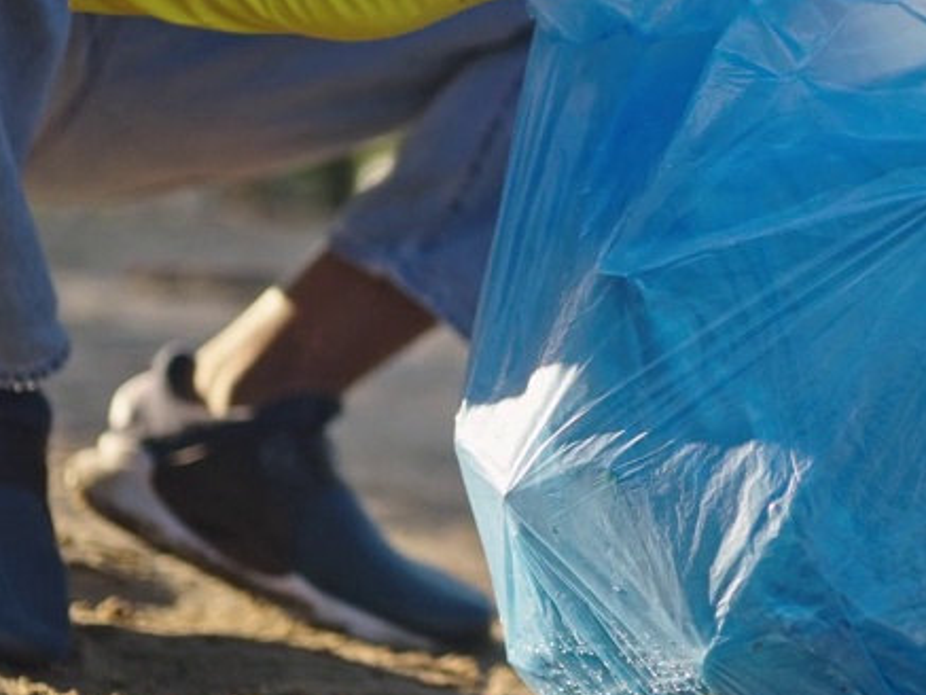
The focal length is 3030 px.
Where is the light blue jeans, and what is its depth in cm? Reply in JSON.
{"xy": [45, 98], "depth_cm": 144.7}
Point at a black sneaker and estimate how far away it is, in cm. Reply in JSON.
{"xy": [268, 513], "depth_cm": 157.3}
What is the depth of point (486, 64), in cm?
159.2
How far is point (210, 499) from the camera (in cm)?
157.9
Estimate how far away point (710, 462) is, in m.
1.076
